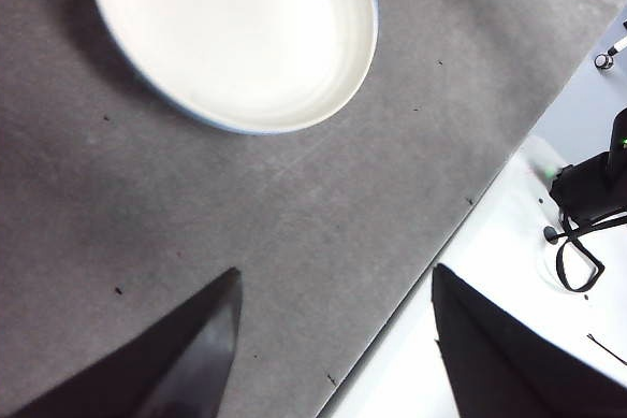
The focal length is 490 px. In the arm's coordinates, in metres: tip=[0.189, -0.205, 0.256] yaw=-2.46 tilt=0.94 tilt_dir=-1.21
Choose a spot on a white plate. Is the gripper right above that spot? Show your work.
White plate: pixel (243, 12)
Spot straight below the gripper: (194, 378)
Error right in the picture ≈ -0.008 m, ignoring height (the point only appears right of the landing spot because of the viewpoint)
Error up in the picture ≈ 0.258 m
Picture right, in the arm's axes = (cos(yaw), sin(yaw)) = (cos(-2.46), sin(-2.46)) = (-0.777, -0.630)
Picture up, in the arm's axes = (-sin(yaw), cos(yaw)) = (0.630, -0.777)
Move = error right * picture right + error up * picture up = -0.008 * (-0.777, -0.630) + 0.258 * (0.630, -0.777) = (0.169, -0.195) m
New position = tip + move = (0.189, -0.205) + (0.169, -0.195) = (0.358, -0.400) m
Distance to move = sqrt(0.169^2 + (-0.195)^2) = 0.258 m
Lined up (within 0.02 m)? 0.258 >= 0.02, so no
